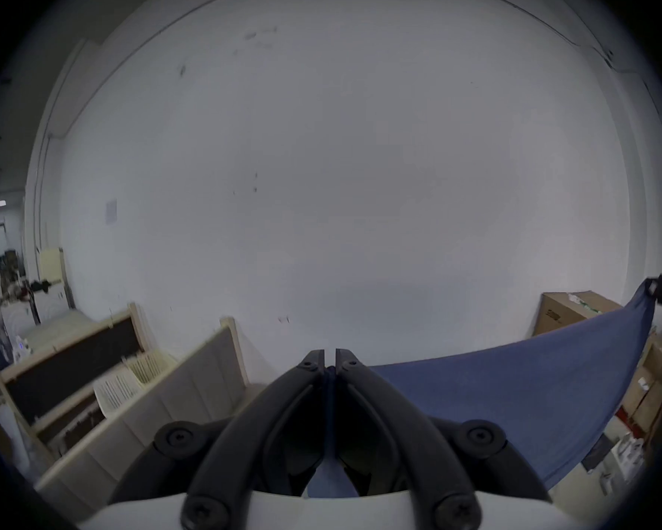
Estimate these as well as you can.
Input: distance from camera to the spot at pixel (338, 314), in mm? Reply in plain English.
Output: 851 millimeters, roughly.
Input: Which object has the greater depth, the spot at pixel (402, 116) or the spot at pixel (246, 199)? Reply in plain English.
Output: The spot at pixel (246, 199) is the more distant one.
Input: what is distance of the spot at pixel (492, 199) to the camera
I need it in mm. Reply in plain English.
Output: The camera is 660 millimeters from the spot at pixel (492, 199).
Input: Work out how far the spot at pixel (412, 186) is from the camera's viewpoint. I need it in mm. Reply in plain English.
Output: 708 millimeters or so.
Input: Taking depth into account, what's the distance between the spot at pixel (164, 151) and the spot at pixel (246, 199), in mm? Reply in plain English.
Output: The distance is about 626 millimeters.
